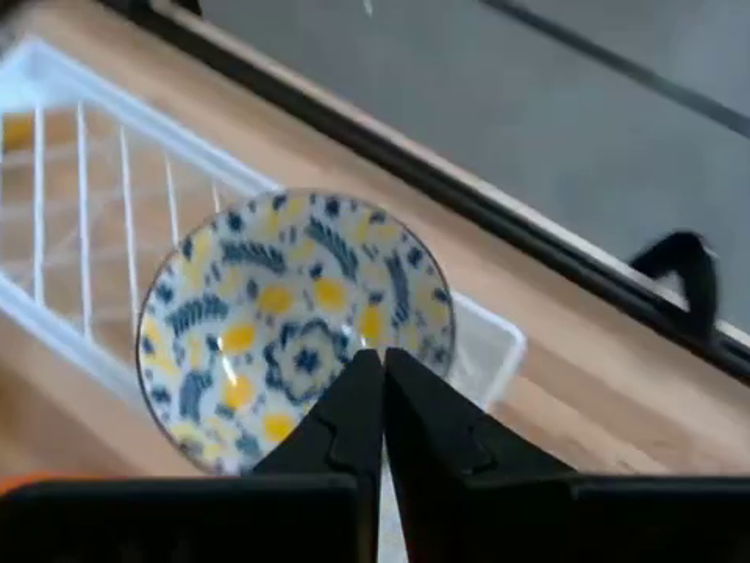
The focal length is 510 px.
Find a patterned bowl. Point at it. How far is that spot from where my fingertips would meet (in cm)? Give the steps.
Where the fingertips would meet: pixel (388, 370), depth ≈ 10.9 cm
Patterned bowl: pixel (302, 282), depth ≈ 24.0 cm
Ahead = object depth − fingertip depth = 24.0 − 10.9 = 13.1 cm
Right of the fingertips ≈ -2.8 cm
Down from the fingertips ≈ -1.9 cm
Total distance = √(ahead² + right² + down²) = √(13.1² + (-2.8)² + (-1.9)²) = 13.5 cm
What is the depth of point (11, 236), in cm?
28.1
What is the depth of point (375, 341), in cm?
22.9
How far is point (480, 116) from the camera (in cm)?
151.3
